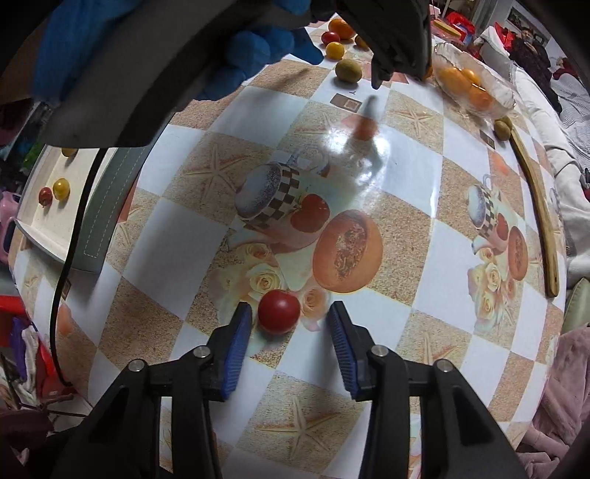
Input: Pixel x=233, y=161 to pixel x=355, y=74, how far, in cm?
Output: 14.2
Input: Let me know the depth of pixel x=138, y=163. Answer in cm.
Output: 14.9
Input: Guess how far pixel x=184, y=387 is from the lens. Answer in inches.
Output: 2.1
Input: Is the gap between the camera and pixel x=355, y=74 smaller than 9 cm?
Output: No.
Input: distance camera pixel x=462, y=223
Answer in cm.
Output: 13.5
